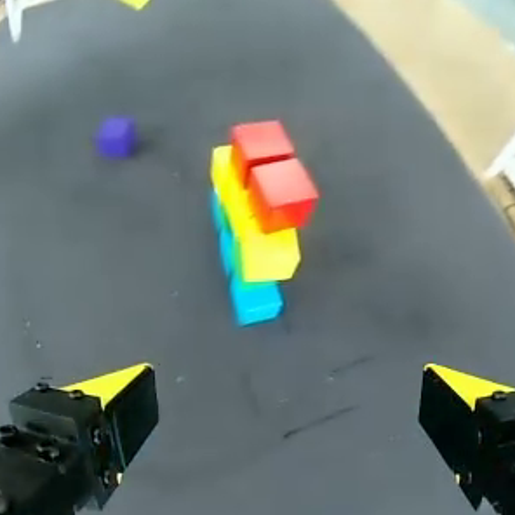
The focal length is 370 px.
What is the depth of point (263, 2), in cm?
57.1
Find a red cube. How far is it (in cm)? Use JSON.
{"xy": [280, 185], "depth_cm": 20.7}
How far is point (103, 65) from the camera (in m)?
0.408
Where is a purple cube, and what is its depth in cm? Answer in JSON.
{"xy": [119, 131], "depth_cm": 31.6}
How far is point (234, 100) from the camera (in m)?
0.412
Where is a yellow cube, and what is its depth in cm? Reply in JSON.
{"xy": [268, 258], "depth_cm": 21.8}
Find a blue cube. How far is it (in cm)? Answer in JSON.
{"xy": [258, 301], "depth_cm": 26.2}
